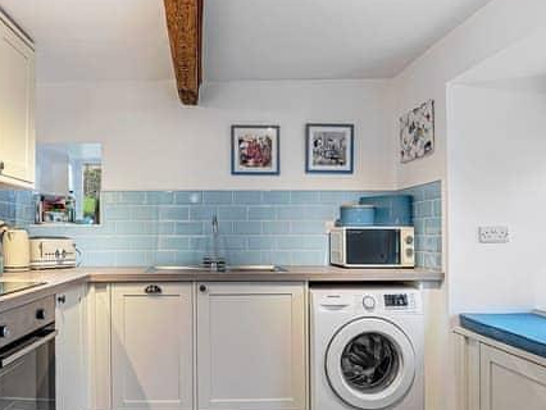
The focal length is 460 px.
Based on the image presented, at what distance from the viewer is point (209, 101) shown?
317cm

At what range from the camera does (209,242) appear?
3.12 m

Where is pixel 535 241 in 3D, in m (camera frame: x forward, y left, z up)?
(2.60, -1.38, -0.20)

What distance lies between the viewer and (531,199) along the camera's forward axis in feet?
8.55

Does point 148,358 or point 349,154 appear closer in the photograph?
point 148,358

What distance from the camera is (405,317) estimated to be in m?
2.56

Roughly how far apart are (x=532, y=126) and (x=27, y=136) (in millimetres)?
2703

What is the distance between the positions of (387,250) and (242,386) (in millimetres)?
1165

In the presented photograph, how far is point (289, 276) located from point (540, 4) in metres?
1.60

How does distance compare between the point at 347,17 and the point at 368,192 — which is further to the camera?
the point at 368,192

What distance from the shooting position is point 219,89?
3176mm

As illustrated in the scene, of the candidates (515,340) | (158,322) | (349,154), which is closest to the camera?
(515,340)

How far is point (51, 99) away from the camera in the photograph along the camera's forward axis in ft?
9.96

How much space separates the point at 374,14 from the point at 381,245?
4.16 ft

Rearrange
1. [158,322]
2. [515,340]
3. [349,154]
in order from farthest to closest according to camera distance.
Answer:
[349,154] → [158,322] → [515,340]

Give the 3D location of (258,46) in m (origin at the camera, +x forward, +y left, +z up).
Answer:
(2.62, 0.09, 0.88)

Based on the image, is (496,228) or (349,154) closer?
(496,228)

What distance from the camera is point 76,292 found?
2.24 metres

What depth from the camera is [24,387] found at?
1.63 meters

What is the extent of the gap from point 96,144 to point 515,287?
8.82 ft

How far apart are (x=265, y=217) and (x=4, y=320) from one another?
1951 millimetres

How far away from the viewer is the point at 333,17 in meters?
2.32

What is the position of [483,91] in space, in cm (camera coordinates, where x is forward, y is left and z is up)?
(262, -111, 60)
